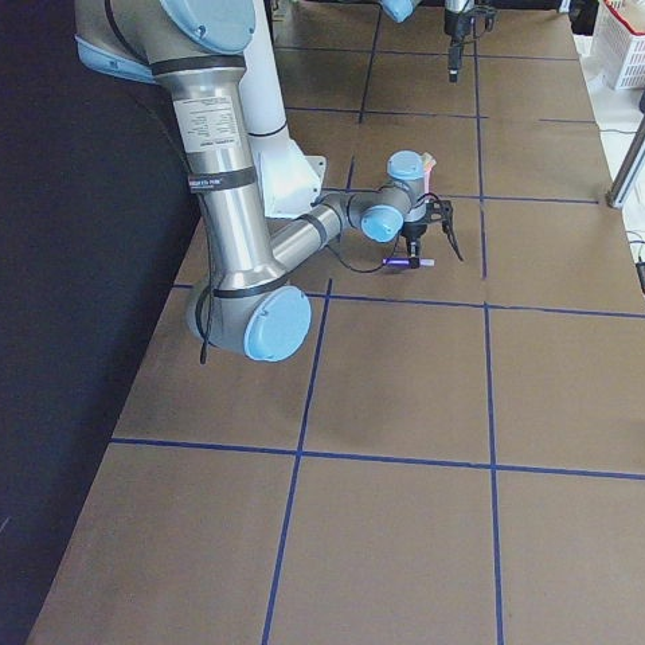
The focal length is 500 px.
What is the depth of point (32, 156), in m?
0.857
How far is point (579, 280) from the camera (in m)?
1.291
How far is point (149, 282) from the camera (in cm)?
135.9
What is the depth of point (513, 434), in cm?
104.7
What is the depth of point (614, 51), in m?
1.924
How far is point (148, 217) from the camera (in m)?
1.312
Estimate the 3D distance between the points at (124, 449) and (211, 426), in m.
0.176
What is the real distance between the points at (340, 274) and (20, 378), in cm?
70.4
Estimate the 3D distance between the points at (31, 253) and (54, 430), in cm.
36.7
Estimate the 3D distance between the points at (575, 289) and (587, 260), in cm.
11.3
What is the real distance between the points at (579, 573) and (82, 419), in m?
1.071
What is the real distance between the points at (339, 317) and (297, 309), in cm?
46.9
